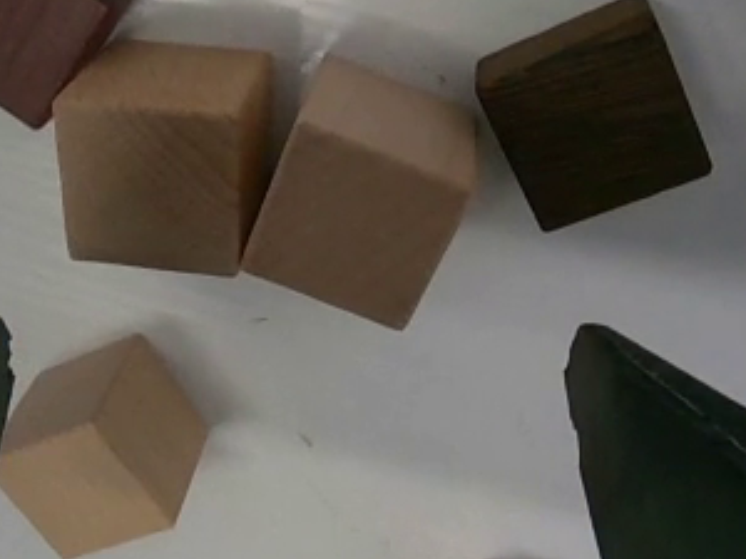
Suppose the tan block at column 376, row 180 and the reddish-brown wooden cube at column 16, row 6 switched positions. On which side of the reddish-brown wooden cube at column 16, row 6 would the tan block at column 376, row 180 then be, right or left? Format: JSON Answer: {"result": "left"}
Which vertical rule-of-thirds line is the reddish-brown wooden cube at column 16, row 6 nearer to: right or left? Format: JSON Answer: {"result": "left"}
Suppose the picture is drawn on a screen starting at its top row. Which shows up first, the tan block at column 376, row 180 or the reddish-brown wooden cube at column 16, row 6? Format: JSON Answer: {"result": "the reddish-brown wooden cube"}
